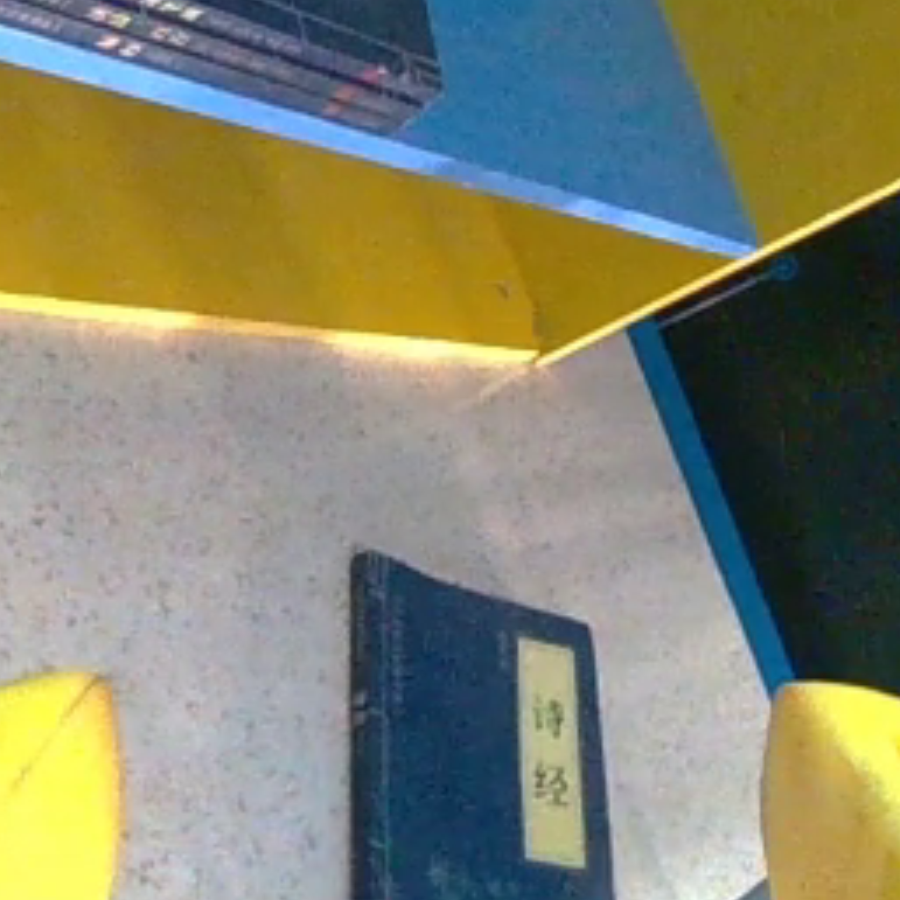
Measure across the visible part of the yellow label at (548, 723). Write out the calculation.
Real size ≈ 9.3 cm
Edges: (545, 641), (555, 861)
Size in pixels = √((555 − 545)² + (861 − 641)²) = 220 px
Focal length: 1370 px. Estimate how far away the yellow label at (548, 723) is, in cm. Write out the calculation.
Distance from the camera = focal length × real size ÷ size in pixels = 1370 × 9.3 ÷ 220 = 57.9 cm
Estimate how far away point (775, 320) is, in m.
0.885
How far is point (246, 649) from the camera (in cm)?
49.8
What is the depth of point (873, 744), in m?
0.077
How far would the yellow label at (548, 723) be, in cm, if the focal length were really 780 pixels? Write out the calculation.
Distance from the camera = focal length × real size ÷ size in pixels = 780 × 9.3 ÷ 220 = 33.0 cm
